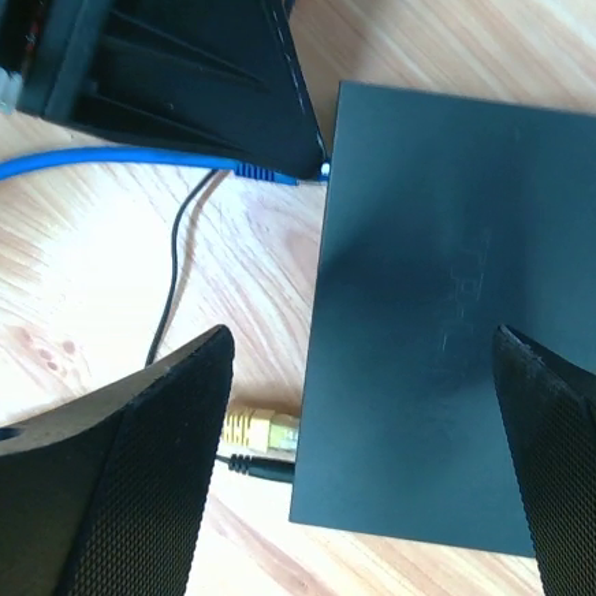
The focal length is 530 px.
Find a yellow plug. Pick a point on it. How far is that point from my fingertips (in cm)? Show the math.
Where the fingertips would meet: at (362, 338), depth ≈ 14.9 cm
Yellow plug: at (260, 431), depth ≈ 20.2 cm
Ahead = object depth − fingertip depth = 20.2 − 14.9 = 5.3 cm
Right of the fingertips ≈ -3.9 cm
Down from the fingertips ≈ 4.3 cm
Straight-line distance = √(ahead² + right² + down²) = √(5.3² + (-3.9)² + 4.3²) = 7.9 cm
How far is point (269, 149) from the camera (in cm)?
16.1
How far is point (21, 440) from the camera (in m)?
0.071
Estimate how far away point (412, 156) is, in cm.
16.9
